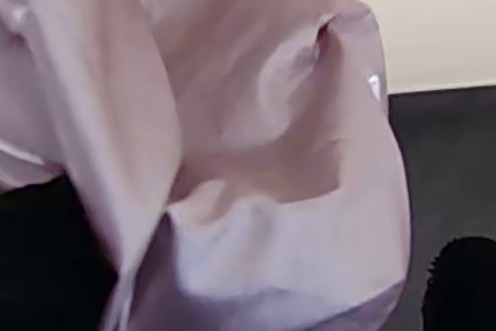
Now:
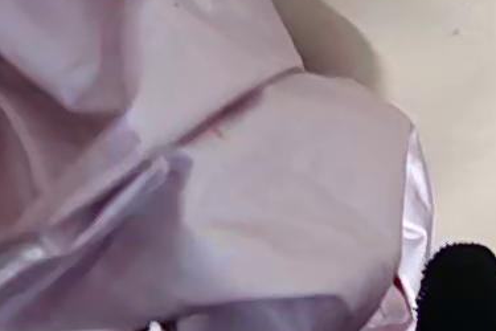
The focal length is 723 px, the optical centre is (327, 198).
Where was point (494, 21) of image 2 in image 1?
out of view
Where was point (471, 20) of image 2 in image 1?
out of view
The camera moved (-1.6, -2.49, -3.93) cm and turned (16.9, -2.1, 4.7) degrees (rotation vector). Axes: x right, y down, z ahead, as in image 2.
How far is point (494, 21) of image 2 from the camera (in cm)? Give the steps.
In image 1: out of view, so can't triangulate
Depth ≈ 20.8 cm
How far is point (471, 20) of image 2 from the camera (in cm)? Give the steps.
In image 1: out of view, so can't triangulate
Depth ≈ 20.8 cm
